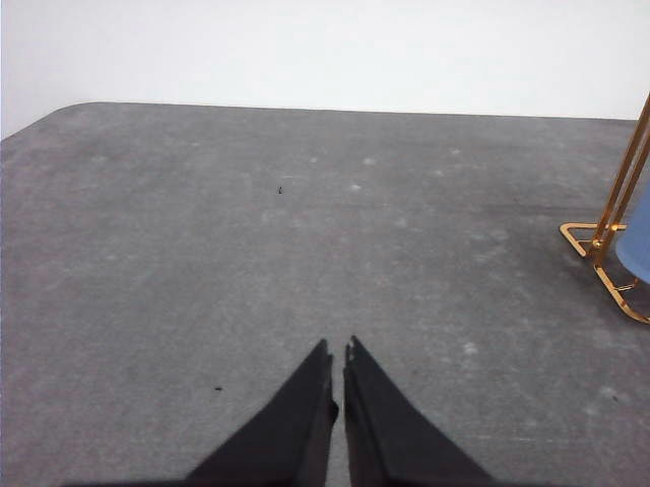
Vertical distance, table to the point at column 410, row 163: 0.0 cm
